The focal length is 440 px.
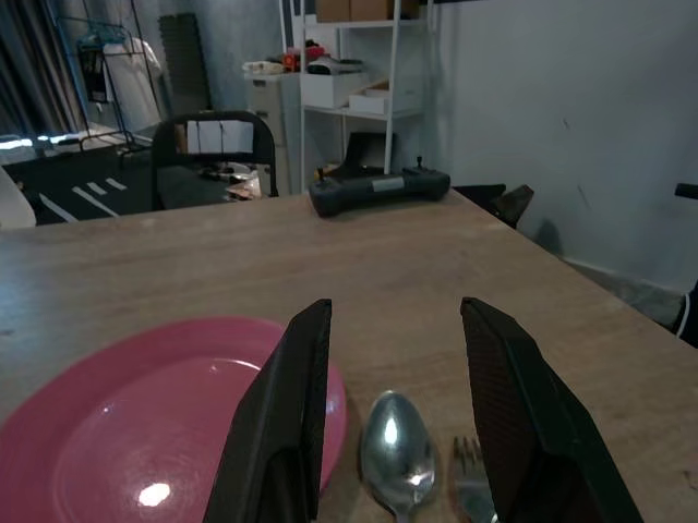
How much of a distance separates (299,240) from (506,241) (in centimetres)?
24.6

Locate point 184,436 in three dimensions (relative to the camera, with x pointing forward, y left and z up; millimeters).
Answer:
(276, 104, -113)

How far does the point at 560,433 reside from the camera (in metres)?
0.067

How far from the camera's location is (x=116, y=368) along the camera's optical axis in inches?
12.68

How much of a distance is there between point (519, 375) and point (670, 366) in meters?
0.320

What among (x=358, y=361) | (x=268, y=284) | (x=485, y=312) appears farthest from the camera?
(x=268, y=284)

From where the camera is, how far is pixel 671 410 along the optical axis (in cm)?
28.3

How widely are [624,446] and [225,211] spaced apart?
1.771 ft

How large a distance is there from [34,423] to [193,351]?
106 mm

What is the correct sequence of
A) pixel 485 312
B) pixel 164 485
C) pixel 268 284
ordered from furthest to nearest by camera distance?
pixel 268 284 > pixel 164 485 > pixel 485 312

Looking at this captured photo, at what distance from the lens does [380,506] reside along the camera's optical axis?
230mm

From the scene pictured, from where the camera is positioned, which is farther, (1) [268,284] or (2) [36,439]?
(1) [268,284]

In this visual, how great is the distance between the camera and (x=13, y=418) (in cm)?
26.8

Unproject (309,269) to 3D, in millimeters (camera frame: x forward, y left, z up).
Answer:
(475, 46, -17)

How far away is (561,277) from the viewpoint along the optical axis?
44.6 centimetres

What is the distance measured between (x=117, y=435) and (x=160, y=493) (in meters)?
0.060

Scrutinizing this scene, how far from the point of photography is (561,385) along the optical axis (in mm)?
78

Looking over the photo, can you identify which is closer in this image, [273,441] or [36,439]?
[273,441]

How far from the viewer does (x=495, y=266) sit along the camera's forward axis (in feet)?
1.548

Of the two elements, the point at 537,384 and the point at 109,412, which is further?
the point at 109,412

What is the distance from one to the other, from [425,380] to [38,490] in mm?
235

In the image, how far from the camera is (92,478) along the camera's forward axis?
25.0 centimetres

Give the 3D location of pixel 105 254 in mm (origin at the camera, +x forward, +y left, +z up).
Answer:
(528, 294, -1)
